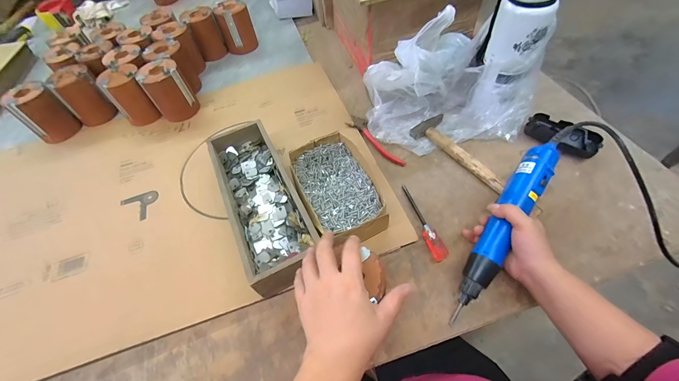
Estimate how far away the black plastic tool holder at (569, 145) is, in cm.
51.3
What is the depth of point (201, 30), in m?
0.703
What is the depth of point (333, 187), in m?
0.438
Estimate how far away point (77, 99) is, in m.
0.593
